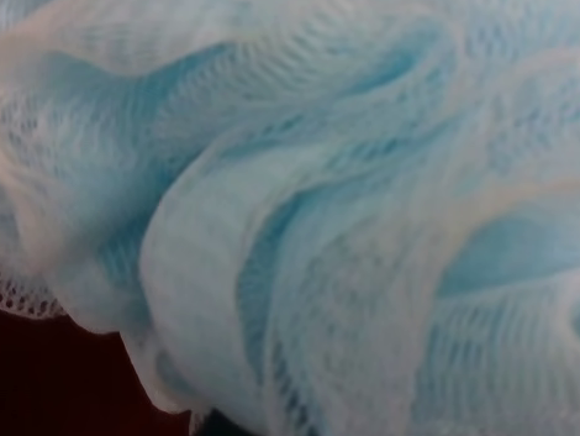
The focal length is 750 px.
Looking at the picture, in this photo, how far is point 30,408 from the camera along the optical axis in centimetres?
22.1

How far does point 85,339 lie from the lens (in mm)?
225

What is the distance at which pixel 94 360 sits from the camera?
0.23 m

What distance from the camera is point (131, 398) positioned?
22.4 centimetres

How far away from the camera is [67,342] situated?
225mm

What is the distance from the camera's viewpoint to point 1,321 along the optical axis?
223 mm
